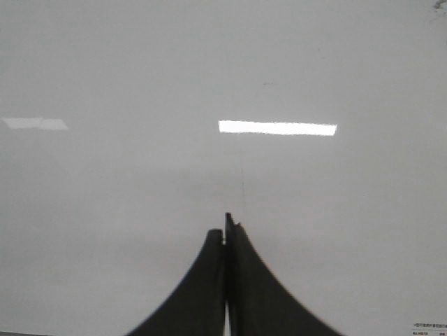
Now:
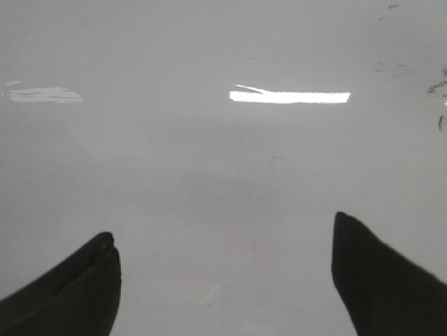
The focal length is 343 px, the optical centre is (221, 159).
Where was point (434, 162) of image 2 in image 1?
[445, 85]
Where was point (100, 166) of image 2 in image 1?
[64, 97]
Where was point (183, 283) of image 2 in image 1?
[158, 238]
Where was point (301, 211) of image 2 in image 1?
[297, 146]
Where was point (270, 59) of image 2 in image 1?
out of view
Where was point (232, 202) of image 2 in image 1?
[217, 137]
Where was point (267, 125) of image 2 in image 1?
[258, 46]
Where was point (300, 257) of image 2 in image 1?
[297, 202]
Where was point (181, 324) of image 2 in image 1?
[155, 290]
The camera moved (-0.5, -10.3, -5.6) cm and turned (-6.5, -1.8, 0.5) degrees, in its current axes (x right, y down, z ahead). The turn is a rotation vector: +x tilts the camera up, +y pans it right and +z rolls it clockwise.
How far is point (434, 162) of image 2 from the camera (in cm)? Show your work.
Match in image 1: (445, 85)
Lens distortion: small
Without the rotation = (445, 85) rotated by (6.5, 1.8, -0.5) degrees = (468, 39)
Parallax in y = 39 - 162 = -123 px
Pixels from centre = 39 - 159 = -120 px
Depth = (focal length · move down - pixels from centre · move ahead) / parallax = (343 · (-10.3) - (-120) · (-5.6)) / (-123) = (-3532.9 - 672) / (-123) = -4204.9 / (-123) = 34.2 cm
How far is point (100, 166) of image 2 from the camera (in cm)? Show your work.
Match in image 1: (64, 97)
Lens distortion: small
Without the rotation = (64, 97) rotated by (6.5, 1.8, -0.5) degrees = (72, 58)
Parallax in y = 58 - 166 = -108 px
Pixels from centre = 58 - 159 = -101 px
Depth = (focal length · move down - pixels from centre · move ahead) / parallax = (343 · (-10.3) - (-101) · (-5.6)) / (-108) = (-3532.9 - 565.6) / (-108) = -4098.5 / (-108) = 37.9 cm
